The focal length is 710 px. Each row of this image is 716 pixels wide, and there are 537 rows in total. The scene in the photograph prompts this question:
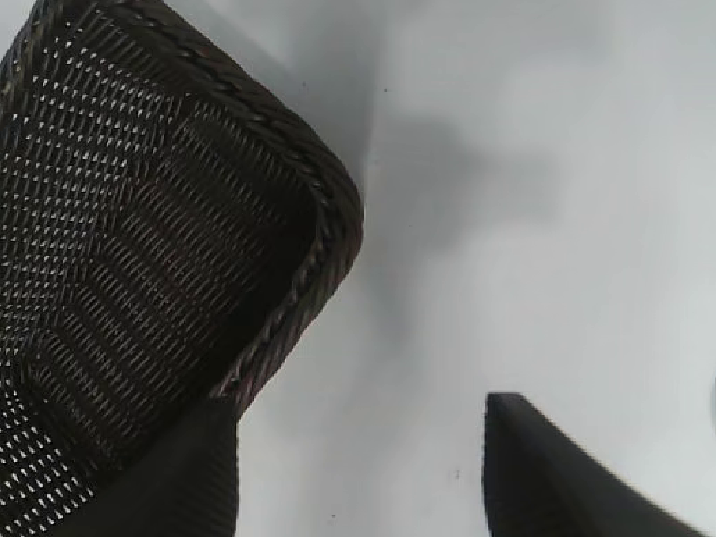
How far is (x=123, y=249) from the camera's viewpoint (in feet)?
1.298

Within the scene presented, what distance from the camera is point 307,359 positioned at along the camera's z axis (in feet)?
1.185

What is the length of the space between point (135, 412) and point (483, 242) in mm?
214

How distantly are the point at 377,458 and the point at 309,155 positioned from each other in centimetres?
14.9

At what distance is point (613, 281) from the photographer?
308mm

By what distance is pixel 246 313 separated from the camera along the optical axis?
1.229 ft

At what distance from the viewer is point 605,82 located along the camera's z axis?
12.36 inches

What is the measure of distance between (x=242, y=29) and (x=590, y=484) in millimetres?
348

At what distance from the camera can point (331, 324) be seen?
1.173 feet

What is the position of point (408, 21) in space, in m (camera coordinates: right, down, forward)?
(0.024, -0.121, 0.351)

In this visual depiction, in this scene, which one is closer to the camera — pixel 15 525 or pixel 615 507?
pixel 615 507

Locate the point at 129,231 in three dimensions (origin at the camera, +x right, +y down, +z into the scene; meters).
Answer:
(-0.127, -0.021, 0.395)

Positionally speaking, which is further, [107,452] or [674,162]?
[107,452]

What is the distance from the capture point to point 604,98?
1.029 feet

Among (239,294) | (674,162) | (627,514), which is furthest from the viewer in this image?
(239,294)

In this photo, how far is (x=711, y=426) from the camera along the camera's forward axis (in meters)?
0.292

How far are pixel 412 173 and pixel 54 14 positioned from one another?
0.585ft

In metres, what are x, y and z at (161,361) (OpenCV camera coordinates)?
(-0.107, 0.050, 0.387)

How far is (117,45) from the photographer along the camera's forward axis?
0.344 metres

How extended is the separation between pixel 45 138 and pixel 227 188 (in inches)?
3.57

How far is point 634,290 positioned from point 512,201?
0.213 feet

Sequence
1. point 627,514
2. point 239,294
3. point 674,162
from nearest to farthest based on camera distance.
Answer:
point 627,514 < point 674,162 < point 239,294
